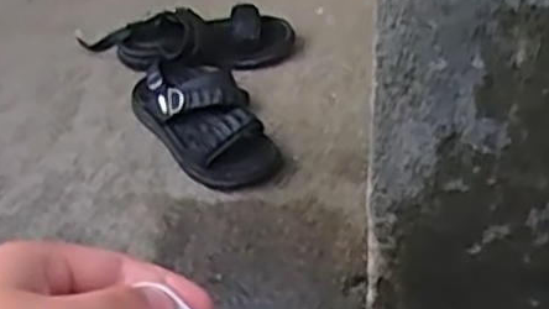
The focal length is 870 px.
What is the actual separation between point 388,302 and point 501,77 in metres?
0.27

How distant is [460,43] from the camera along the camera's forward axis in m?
0.63

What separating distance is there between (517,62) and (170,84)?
480 mm

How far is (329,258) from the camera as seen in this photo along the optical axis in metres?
0.88

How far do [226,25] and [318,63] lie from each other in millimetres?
127

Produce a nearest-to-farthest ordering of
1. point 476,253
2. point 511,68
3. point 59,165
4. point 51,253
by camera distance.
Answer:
point 51,253 → point 511,68 → point 476,253 → point 59,165

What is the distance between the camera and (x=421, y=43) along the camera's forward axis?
63.5 centimetres

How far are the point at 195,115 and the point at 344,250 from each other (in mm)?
235

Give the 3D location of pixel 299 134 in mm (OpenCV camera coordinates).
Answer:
(29, -23, 987)

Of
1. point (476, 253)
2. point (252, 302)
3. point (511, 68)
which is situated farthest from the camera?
point (252, 302)

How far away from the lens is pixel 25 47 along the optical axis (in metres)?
1.09

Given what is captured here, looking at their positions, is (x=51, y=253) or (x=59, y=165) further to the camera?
(x=59, y=165)

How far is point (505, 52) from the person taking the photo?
2.033 ft

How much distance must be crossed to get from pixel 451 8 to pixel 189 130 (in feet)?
1.42

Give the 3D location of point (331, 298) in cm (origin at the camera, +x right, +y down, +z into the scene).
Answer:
(5.7, 14.2, 85.6)

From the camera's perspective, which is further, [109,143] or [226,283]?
[109,143]

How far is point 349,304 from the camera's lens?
852 mm

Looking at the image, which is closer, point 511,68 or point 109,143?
point 511,68

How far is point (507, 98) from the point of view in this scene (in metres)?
0.64

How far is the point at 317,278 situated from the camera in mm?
869

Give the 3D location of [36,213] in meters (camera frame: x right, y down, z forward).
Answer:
(-0.267, 0.066, 0.961)

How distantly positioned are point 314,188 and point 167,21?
28.8cm

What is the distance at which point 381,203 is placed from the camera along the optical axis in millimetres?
734
